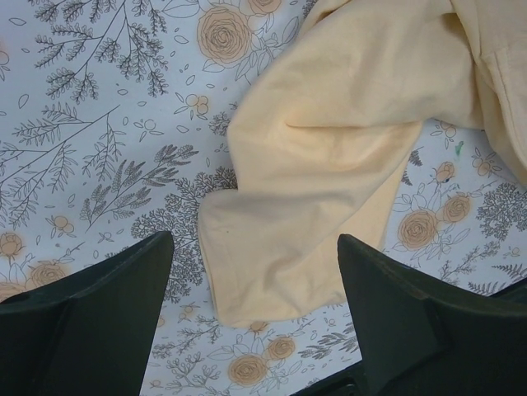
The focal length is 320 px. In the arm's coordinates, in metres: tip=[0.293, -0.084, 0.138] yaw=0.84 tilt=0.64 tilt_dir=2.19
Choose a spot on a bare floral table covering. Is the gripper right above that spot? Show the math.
Bare floral table covering: pixel (121, 91)
Where the gripper would land: (235, 192)
Error right in the picture ≈ -0.080 m
Error up in the picture ≈ 0.073 m
Picture right, in the arm's axes = (cos(yaw), sin(yaw)) = (cos(0.84), sin(0.84)) = (0.667, 0.745)
Picture up, in the arm's axes = (-sin(yaw), cos(yaw)) = (-0.745, 0.667)
Move = error right * picture right + error up * picture up = -0.080 * (0.667, 0.745) + 0.073 * (-0.745, 0.667) = (-0.108, -0.011) m
Target = tip + move = (0.293, -0.084) + (-0.108, -0.011) = (0.185, -0.095) m
Distance to move = sqrt((-0.108)^2 + (-0.011)^2) = 0.109 m
Lined up (within 0.02 m)? 0.109 >= 0.02, so no
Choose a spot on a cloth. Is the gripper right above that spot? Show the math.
Cloth: pixel (323, 134)
Where the gripper would land: (235, 192)
Error right in the picture ≈ 0.064 m
Error up in the picture ≈ 0.043 m
Picture right, in the arm's axes = (cos(yaw), sin(yaw)) = (cos(0.84), sin(0.84)) = (0.667, 0.745)
Picture up, in the arm's axes = (-sin(yaw), cos(yaw)) = (-0.745, 0.667)
Move = error right * picture right + error up * picture up = 0.064 * (0.667, 0.745) + 0.043 * (-0.745, 0.667) = (0.011, 0.076) m
Target = tip + move = (0.293, -0.084) + (0.011, 0.076) = (0.304, -0.008) m
Distance to move = sqrt(0.011^2 + 0.076^2) = 0.077 m
Lined up (within 0.02 m)? 0.077 >= 0.02, so no
